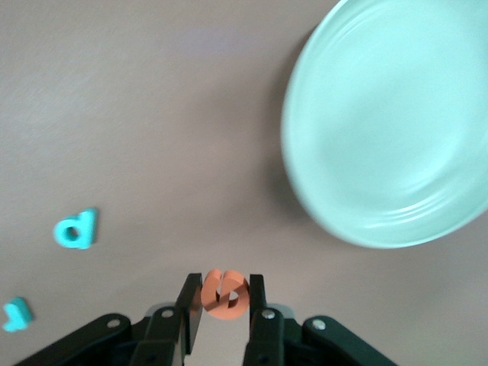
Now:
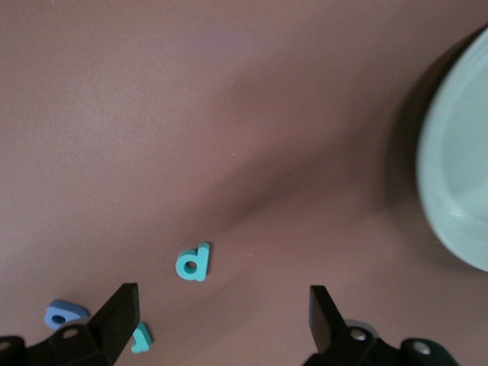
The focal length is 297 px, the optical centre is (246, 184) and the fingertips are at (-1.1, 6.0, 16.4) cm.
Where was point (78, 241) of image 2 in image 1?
out of view
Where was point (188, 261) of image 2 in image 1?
[70, 227]
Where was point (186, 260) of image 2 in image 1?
[68, 226]
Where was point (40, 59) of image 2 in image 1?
out of view
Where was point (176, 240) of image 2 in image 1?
[57, 203]
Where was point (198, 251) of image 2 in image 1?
[82, 215]
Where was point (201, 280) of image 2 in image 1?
[84, 248]
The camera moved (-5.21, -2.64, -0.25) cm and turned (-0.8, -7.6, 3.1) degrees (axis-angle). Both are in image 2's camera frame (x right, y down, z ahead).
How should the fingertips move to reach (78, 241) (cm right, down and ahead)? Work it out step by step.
In image 1: out of view, so can't triangulate
Depth: about 23.4 cm
Right of the camera: about -13.4 cm
Down from the camera: about 4.6 cm
Offset = (right, down, depth) - fingertips = (-13.4, 4.6, 23.4) - (-1.1, 6.0, 16.4) = (-12.3, -1.4, 7.0) cm
Between the fingers? no
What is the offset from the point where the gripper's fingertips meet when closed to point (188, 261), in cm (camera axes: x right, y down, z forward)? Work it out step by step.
In image 1: (70, 227)
Lens distortion: small
With the camera's turn undone = (70, 227) rotated by (0.8, 7.6, -3.1) degrees = (122, 228)
Disparity in x = 122 - 188 = -66 px
Pixels from centre = 122 - 246 = -124 px
Depth = (focal length * move right - pixels from centre * move ahead) / disparity = (297 * (-5.21) - (-124) * (-0.25)) / (-66) = (-1547.37 - 31) / (-66) = -1578.37 / (-66) = 23.9 cm
Right of the camera = (x - centre x) * depth / focal length = (188 - 246) * 23.9 / 297 = -4.7 cm
Down from the camera = (y - centre y) * depth / focal length = (261 - 184) * 23.9 / 297 = 6.2 cm
Offset = (right, down, depth) - fingertips = (-4.7, 6.2, 23.9) - (-1.1, 6.0, 16.4) = (-3.6, 0.2, 7.5) cm
Between the fingers? no
